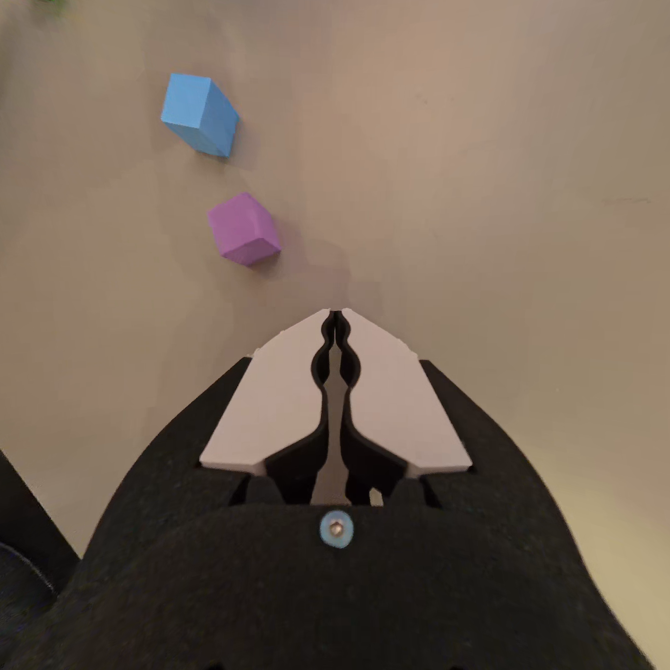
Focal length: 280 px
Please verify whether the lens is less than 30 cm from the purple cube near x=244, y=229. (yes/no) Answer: Yes
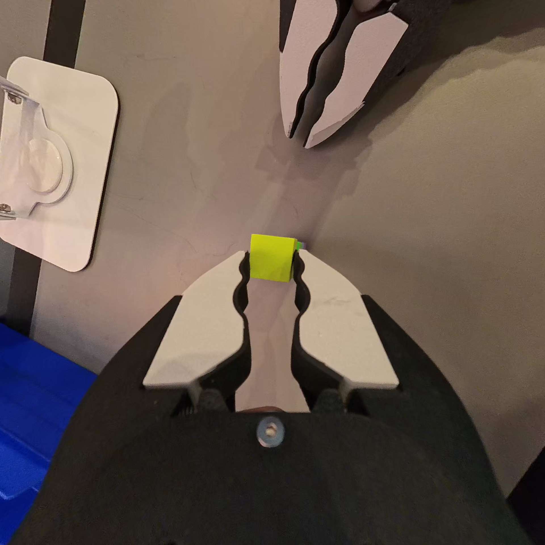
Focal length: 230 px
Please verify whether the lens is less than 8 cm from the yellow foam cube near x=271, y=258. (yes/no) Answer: No
